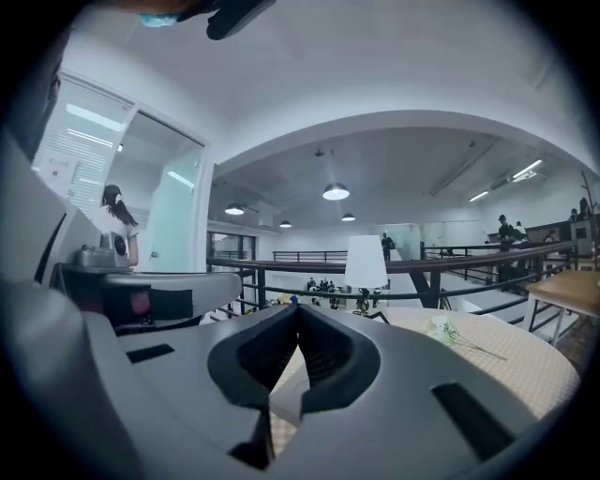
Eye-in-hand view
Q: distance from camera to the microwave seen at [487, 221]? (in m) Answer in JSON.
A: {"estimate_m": null}
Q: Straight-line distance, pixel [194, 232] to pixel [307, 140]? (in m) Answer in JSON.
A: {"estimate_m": 1.43}
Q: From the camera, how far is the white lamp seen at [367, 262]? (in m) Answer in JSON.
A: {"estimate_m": 0.42}
